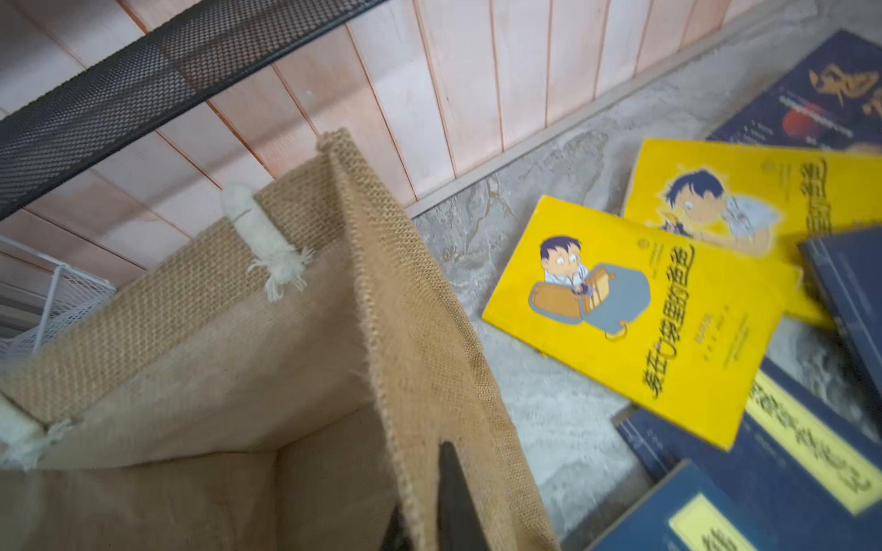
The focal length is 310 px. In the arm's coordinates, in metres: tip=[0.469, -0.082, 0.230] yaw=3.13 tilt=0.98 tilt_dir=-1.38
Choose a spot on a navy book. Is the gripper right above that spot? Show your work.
Navy book: pixel (797, 471)
Going straight down, the gripper lands at: (433, 456)
Offset right in the image ≈ 0.209 m
Offset up in the image ≈ -0.011 m
Image right, in the arm's axes = (cos(yaw), sin(yaw)) = (cos(3.13), sin(3.13)) = (-1.000, 0.012)
Image up, in the arm's axes = (-sin(yaw), cos(yaw)) = (-0.012, -1.000)
Move = offset right × image right + offset up × image up = 0.209 × (-1.000, 0.012) + (-0.011) × (-0.012, -1.000) = (-0.209, 0.014) m
Goal = tip + move = (0.469, -0.082) + (-0.209, 0.014) = (0.260, -0.068) m
Distance to move = √((-0.209)² + 0.014²) = 0.209 m
Lined up (within 0.02 m)? 0.209 ≥ 0.02, so no
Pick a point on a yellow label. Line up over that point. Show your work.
Yellow label: pixel (779, 414)
Going straight down, the gripper lands at: (433, 456)
Offset right in the image ≈ 0.214 m
Offset up in the image ≈ 0.024 m
Image right, in the arm's axes = (cos(yaw), sin(yaw)) = (cos(3.13), sin(3.13)) = (-1.000, 0.012)
Image up, in the arm's axes = (-sin(yaw), cos(yaw)) = (-0.012, -1.000)
Move = offset right × image right + offset up × image up = 0.214 × (-1.000, 0.012) + 0.024 × (-0.012, -1.000) = (-0.214, -0.021) m
Goal = tip + move = (0.469, -0.082) + (-0.214, -0.021) = (0.255, -0.103) m
Distance to move = √((-0.214)² + (-0.021)²) = 0.215 m
Lined up before the move (within 0.02 m)? 0.215 ≥ 0.02, so no
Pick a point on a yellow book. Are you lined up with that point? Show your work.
Yellow book: pixel (657, 311)
Going straight down, the gripper lands at: (433, 456)
Offset right in the image ≈ 0.148 m
Offset up in the image ≈ 0.103 m
Image right, in the arm's axes = (cos(yaw), sin(yaw)) = (cos(3.13), sin(3.13)) = (-1.000, 0.012)
Image up, in the arm's axes = (-sin(yaw), cos(yaw)) = (-0.012, -1.000)
Move = offset right × image right + offset up × image up = 0.148 × (-1.000, 0.012) + 0.103 × (-0.012, -1.000) = (-0.149, -0.101) m
Goal = tip + move = (0.469, -0.082) + (-0.149, -0.101) = (0.320, -0.183) m
Distance to move = √((-0.149)² + (-0.101)²) = 0.180 m
Lined up (within 0.02 m)? 0.180 ≥ 0.02, so no
